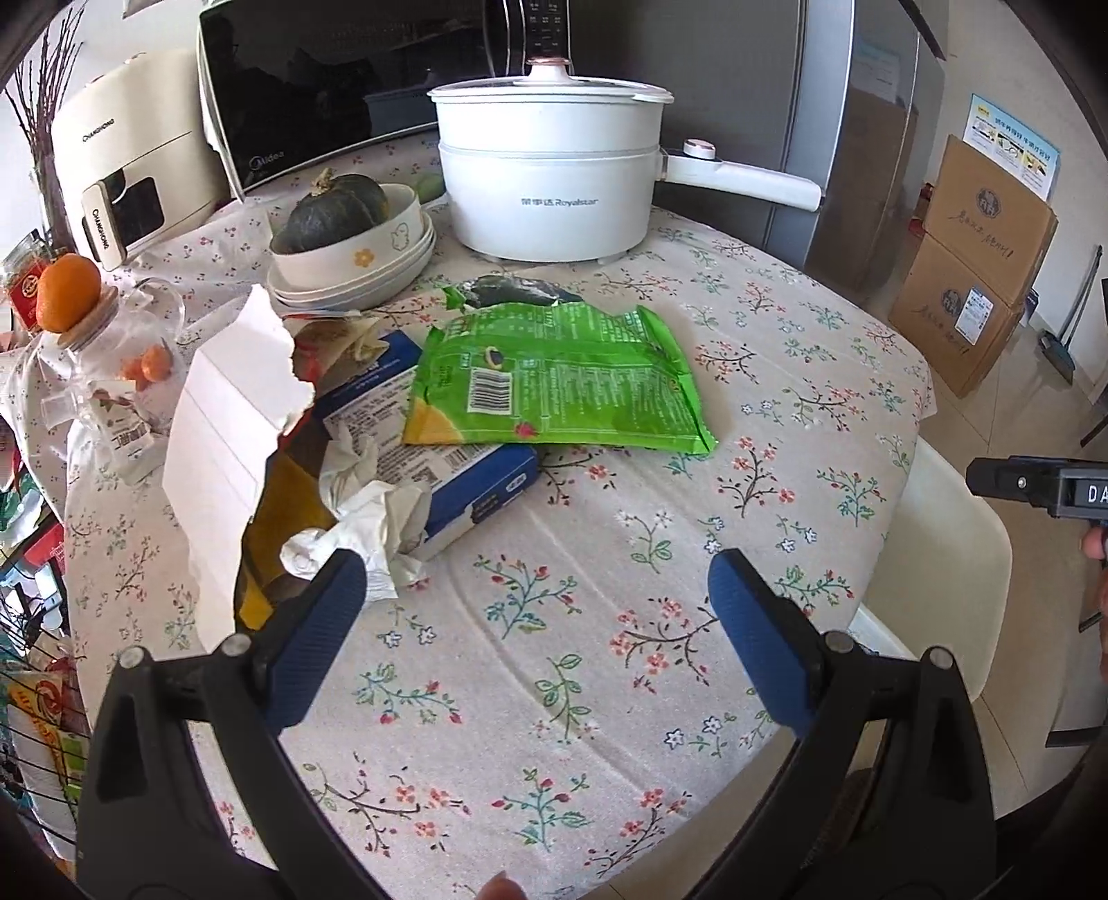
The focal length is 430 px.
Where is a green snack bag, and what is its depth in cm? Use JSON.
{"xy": [560, 378], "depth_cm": 25.1}
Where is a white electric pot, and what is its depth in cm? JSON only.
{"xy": [554, 181], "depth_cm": 30.9}
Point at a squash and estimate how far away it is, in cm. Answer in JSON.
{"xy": [337, 212], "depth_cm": 30.0}
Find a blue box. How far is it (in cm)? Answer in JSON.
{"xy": [442, 476], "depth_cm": 21.7}
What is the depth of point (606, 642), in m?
0.18
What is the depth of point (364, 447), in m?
0.20
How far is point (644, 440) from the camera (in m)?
0.23
